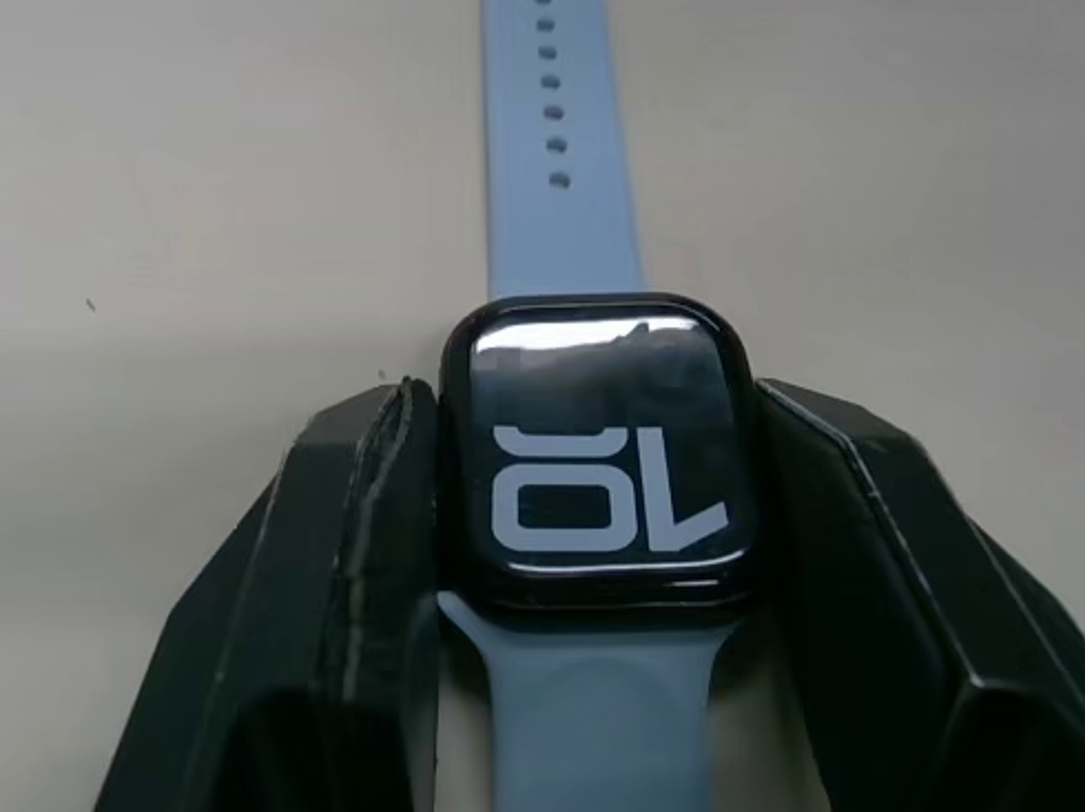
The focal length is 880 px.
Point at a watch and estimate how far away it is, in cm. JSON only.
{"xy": [601, 518], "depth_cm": 8.5}
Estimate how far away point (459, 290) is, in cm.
11.6
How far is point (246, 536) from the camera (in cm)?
6.7
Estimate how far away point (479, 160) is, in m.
0.128
